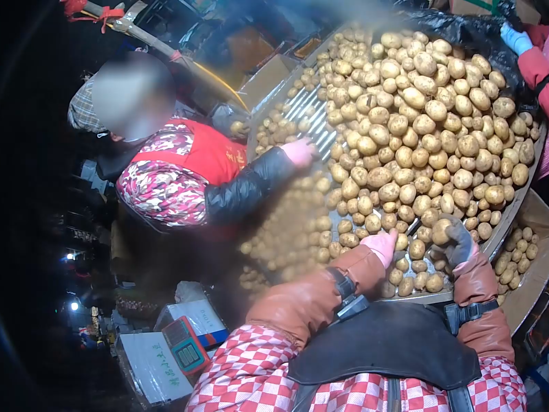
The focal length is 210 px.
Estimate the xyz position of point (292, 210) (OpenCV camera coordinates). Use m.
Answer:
(0.063, 0.014, 0.725)

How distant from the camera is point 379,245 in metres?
0.447

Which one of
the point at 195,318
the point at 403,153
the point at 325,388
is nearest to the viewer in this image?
the point at 325,388

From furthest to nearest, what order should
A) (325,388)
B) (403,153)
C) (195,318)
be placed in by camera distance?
(195,318)
(403,153)
(325,388)

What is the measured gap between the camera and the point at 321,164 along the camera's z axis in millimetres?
714

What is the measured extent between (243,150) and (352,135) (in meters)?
0.463

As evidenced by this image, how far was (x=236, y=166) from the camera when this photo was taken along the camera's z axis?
72.8 cm

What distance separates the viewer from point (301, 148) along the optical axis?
0.647 m

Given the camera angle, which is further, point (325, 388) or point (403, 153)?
point (403, 153)

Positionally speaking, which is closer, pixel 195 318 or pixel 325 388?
pixel 325 388

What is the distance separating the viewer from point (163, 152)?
1.702 ft

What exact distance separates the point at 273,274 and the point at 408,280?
46.7 cm

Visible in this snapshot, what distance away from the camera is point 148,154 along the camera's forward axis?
0.499m

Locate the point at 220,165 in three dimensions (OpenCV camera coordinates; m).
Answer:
(-0.174, -0.128, 0.655)

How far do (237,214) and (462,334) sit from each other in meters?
0.640

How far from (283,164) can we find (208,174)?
0.752 feet

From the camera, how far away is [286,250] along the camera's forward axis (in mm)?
718

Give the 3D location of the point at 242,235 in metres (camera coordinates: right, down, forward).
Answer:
(-0.132, 0.120, 0.855)

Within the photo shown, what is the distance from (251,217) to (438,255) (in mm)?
658

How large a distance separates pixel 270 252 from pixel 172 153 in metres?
0.477

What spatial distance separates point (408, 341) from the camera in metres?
0.193

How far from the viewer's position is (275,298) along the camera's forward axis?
32.8cm
